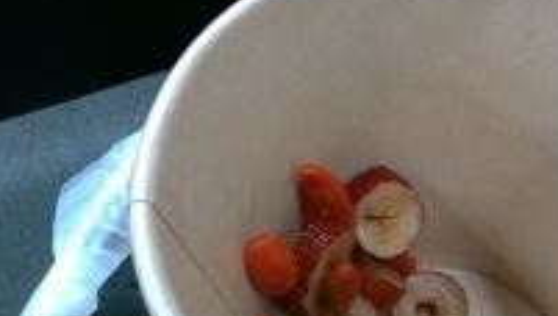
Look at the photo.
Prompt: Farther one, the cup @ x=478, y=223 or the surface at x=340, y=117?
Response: the cup @ x=478, y=223

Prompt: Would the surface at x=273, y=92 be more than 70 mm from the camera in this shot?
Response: yes

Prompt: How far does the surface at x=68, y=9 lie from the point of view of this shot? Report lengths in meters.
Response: 1.265 m

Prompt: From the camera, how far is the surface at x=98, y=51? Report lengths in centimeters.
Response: 134.4 cm

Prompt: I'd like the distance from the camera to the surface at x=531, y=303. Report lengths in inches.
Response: 6.2 in

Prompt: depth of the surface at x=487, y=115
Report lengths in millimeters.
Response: 133 mm

